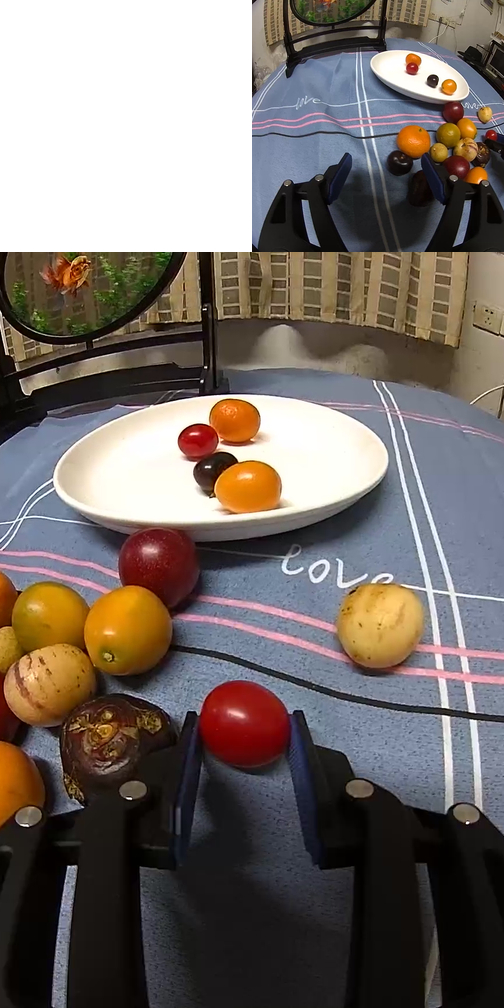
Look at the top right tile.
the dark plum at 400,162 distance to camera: 12.7 cm
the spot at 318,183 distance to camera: 6.8 cm
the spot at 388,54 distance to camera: 30.0 cm
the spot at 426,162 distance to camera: 9.7 cm
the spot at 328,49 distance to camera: 32.8 cm
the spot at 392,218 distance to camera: 10.4 cm
